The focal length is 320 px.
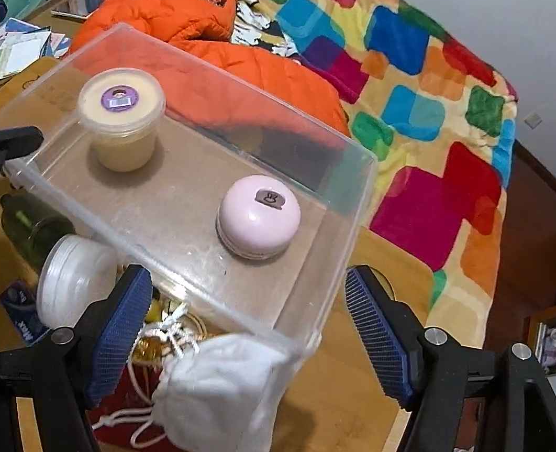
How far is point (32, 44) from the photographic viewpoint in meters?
0.52

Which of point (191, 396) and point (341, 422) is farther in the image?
point (341, 422)

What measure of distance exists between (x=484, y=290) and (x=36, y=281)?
59.6 centimetres

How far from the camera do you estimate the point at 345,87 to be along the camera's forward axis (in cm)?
58.6

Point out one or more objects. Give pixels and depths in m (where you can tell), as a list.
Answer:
- multicoloured quilt (409, 51): 0.590 m
- red cloth (118, 418): 0.158 m
- clear plastic box (356, 177)
- round wooden table (356, 418): 0.230 m
- orange jacket (199, 14): 0.329 m

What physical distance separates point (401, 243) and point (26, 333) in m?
0.47

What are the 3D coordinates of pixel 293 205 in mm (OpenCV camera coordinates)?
(12, -15, 239)

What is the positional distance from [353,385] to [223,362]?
138 mm

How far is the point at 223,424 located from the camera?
0.15 meters

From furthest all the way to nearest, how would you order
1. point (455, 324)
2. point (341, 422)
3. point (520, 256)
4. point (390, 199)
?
point (520, 256) → point (390, 199) → point (455, 324) → point (341, 422)

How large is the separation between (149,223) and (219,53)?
0.24m

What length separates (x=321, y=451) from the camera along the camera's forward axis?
21.0cm

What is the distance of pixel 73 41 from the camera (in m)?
0.34

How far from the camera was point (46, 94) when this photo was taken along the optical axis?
0.609 feet

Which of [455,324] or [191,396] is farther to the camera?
[455,324]

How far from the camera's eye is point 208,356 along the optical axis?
16.3 centimetres

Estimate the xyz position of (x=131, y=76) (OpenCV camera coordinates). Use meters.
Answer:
(-0.112, -0.114, 0.212)

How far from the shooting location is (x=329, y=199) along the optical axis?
0.975 feet
